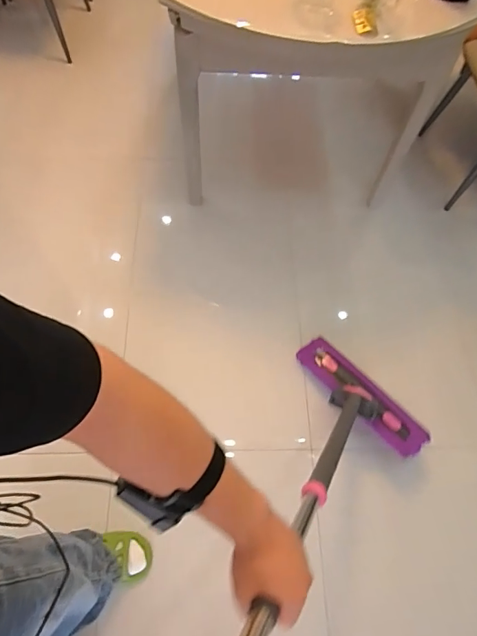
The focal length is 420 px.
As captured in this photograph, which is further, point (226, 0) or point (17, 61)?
point (17, 61)

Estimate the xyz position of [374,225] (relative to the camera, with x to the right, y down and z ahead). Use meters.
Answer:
(0.608, -0.418, 1.884)

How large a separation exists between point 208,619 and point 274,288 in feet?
4.777

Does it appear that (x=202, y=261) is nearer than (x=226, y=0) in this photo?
No

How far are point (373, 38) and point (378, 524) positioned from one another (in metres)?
1.252

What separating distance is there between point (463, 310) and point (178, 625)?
148.4cm

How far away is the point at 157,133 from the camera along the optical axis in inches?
79.65

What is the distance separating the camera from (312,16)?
108.3 centimetres

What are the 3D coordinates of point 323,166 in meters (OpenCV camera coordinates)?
(0.372, -0.668, 1.845)

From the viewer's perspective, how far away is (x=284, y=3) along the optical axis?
1.154m

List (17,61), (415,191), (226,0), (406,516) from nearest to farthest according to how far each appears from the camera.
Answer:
(406,516) < (226,0) < (415,191) < (17,61)

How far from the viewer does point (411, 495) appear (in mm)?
1202

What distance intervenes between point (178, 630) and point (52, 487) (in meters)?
0.511

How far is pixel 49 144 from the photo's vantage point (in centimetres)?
209.2

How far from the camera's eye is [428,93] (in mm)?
1376

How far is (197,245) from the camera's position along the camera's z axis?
2200 mm

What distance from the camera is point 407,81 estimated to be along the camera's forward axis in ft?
4.576

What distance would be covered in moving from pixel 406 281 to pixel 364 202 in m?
0.394

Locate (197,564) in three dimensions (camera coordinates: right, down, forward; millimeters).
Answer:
(-120, 711, 1237)

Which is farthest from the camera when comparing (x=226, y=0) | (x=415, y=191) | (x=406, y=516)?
(x=415, y=191)

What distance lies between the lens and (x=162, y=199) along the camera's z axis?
2162 millimetres

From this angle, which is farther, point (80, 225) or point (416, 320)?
point (80, 225)

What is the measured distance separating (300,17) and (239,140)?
2.640 ft
